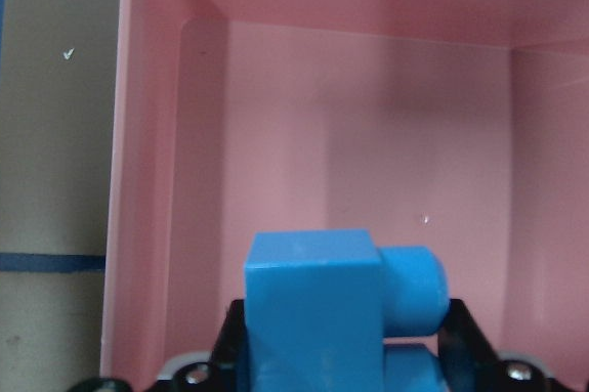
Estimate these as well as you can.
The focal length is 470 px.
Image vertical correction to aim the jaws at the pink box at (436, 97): Up.
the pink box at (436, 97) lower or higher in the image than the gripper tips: Higher.
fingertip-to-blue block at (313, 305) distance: 4.3 cm.
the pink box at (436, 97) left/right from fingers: 6.4 cm to the right.
